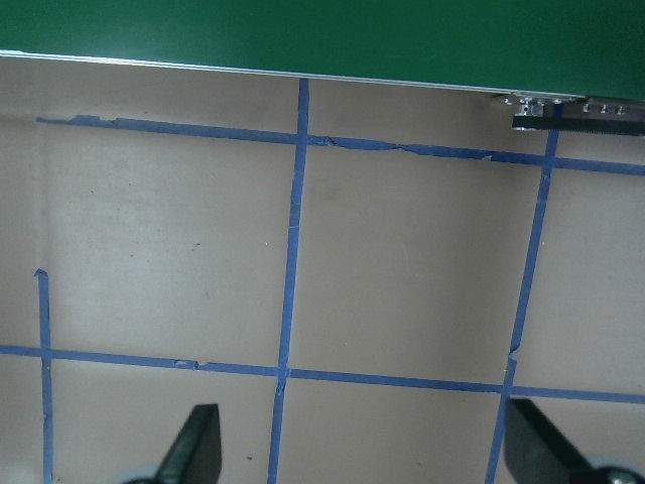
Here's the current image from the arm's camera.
**Camera distance of point (404, 213)?
[A] 40.9 inches [B] 12.0 inches [C] 27.2 inches [D] 18.1 inches**
D

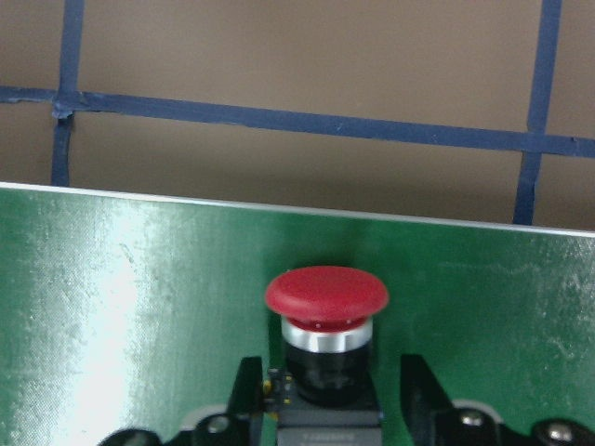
**Camera distance of point (507, 184)?
[A] 14.5 inches [B] 8.8 inches**
B

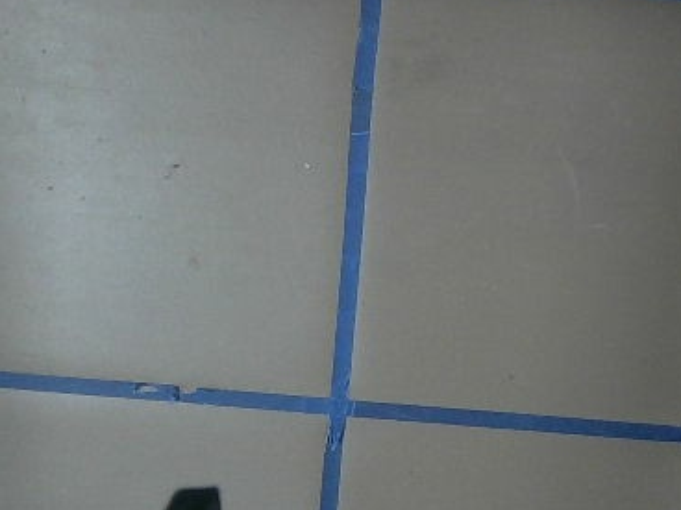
**Camera distance of point (304, 150)?
[A] 5.9 inches [B] 17.5 inches [C] 10.2 inches [D] 30.1 inches**
B

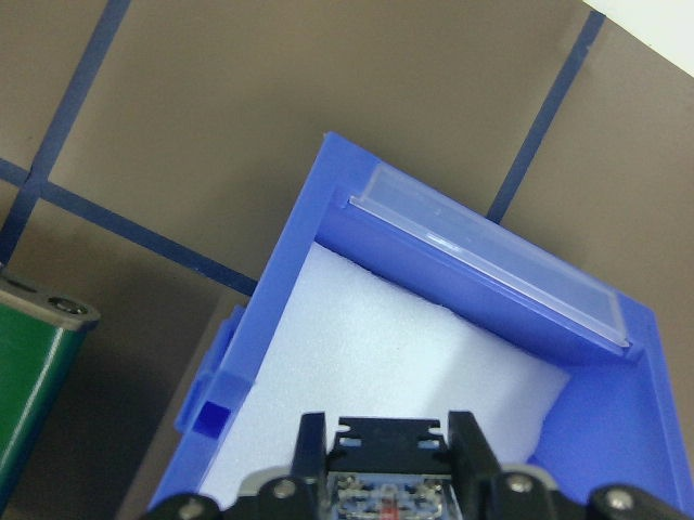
**Camera distance of point (197, 145)?
[A] 10.8 inches [B] 6.3 inches**
A

